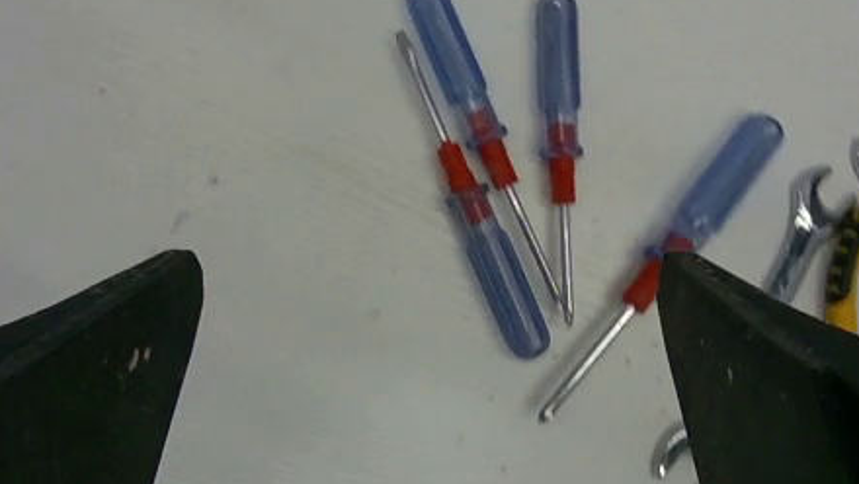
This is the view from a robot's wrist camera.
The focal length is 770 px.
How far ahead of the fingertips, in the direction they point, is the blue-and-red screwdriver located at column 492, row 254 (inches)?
4.2

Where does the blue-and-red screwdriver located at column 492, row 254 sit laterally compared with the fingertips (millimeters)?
22 right

